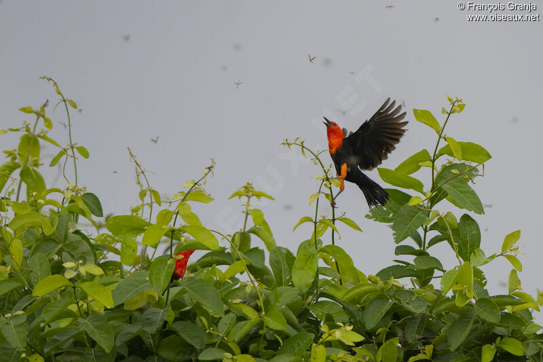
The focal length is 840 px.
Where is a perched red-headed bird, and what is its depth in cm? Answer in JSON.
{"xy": [366, 149], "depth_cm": 203.8}
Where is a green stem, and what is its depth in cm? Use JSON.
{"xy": [176, 219], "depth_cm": 143.1}
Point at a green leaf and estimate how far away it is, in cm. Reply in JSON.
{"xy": [467, 152], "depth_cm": 158.1}
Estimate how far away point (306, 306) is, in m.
1.528
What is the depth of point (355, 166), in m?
2.010
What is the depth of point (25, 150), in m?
1.727
